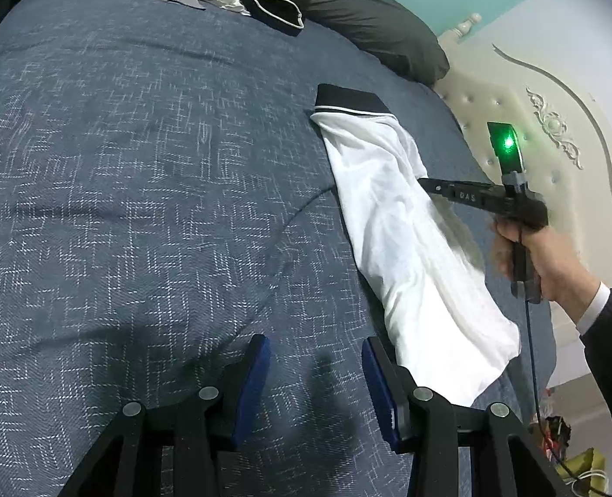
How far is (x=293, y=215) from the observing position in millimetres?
189

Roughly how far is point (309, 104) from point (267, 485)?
13.64 inches

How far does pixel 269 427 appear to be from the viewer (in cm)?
11.1

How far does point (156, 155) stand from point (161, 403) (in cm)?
13.7

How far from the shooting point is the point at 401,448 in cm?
5.9

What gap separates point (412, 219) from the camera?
0.240 metres

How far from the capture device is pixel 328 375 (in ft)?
0.491

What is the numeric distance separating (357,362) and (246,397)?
11.0cm

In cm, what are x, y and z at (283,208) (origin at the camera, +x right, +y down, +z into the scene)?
(-1.6, -2.8, 18.4)

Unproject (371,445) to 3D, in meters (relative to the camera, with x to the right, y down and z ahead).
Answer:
(0.042, 0.125, 0.131)

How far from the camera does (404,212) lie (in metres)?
0.230

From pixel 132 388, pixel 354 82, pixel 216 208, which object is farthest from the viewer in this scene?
pixel 354 82

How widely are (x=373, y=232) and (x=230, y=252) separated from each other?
0.118 meters

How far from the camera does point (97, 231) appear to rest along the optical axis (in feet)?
0.337

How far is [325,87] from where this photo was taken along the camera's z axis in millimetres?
246

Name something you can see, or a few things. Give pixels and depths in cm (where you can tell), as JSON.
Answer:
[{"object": "dark pillow", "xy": [379, 31]}, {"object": "cream headboard", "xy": [575, 118]}, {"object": "blue bedspread", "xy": [118, 191], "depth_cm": 11.6}]

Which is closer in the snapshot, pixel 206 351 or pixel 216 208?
pixel 206 351

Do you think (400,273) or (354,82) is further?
(354,82)
